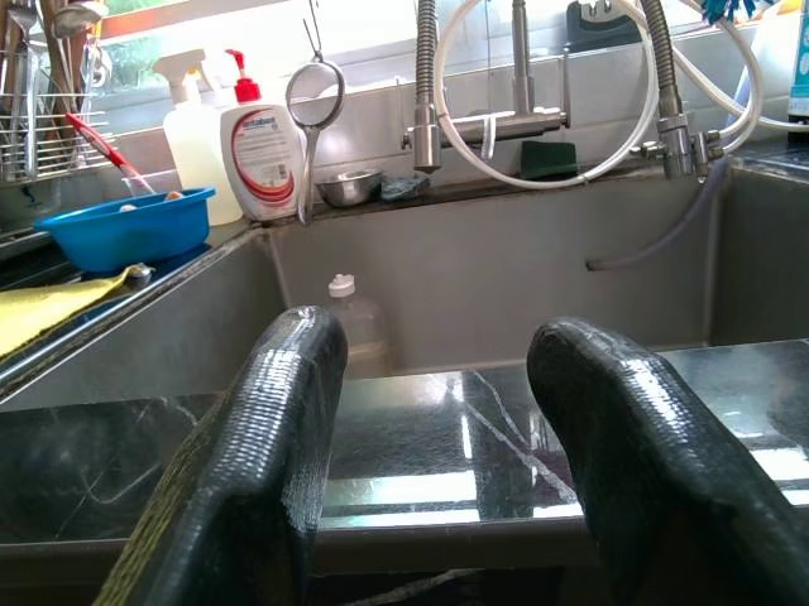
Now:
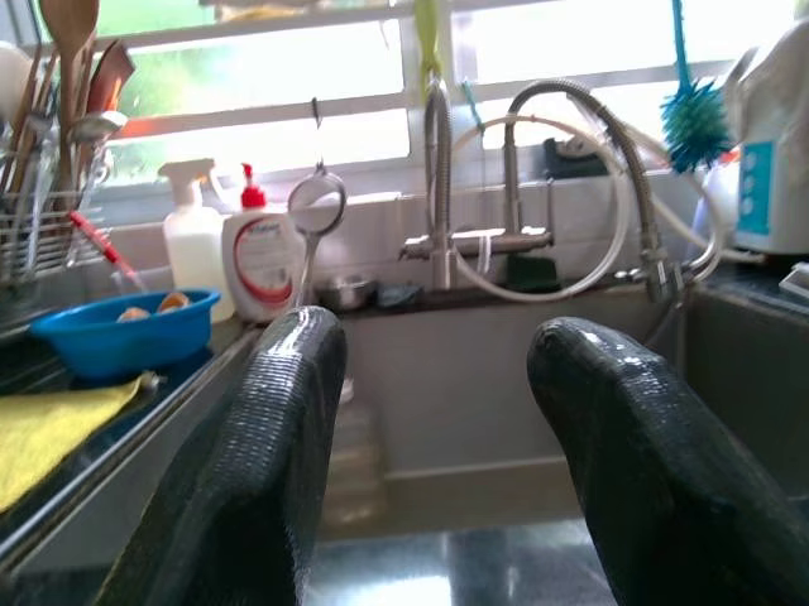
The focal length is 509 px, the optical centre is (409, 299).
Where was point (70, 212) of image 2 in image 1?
[69, 114]
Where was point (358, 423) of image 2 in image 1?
[364, 318]
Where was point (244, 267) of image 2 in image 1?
[243, 163]
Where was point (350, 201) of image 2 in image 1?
[350, 90]
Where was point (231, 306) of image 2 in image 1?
[236, 209]
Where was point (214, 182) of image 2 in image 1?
[209, 78]
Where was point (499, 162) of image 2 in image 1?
[511, 33]
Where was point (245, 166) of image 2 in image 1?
[236, 54]
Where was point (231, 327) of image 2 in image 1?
[233, 228]
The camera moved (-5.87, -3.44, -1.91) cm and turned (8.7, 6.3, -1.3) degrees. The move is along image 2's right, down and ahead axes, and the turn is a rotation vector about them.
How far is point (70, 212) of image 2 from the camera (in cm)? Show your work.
Same point in image 1: (69, 114)
Lens distortion: small
Without the rotation = (69, 114) rotated by (-8.7, -6.3, 1.3) degrees = (3, 178)
Disparity in x = 3 - 70 = -67 px
Pixels from centre = 3 - 409 = -406 px
Depth = (focal length * move right - pixels from centre * move ahead) / disparity = (509 * (-5.87) - (-406) * (-1.91)) / (-67) = (-2987.83 - 775.46) / (-67) = -3763.29 / (-67) = 56.2 cm
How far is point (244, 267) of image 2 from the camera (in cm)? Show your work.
Same point in image 1: (243, 163)
Lens distortion: small
Without the rotation = (243, 163) rotated by (-8.7, -6.3, 1.3) degrees = (187, 235)
Disparity in x = 187 - 244 = -57 px
Pixels from centre = 187 - 409 = -222 px
Depth = (focal length * move right - pixels from centre * move ahead) / disparity = (509 * (-5.87) - (-222) * (-1.91)) / (-57) = (-2987.83 - 424.02) / (-57) = -3411.85 / (-57) = 59.9 cm
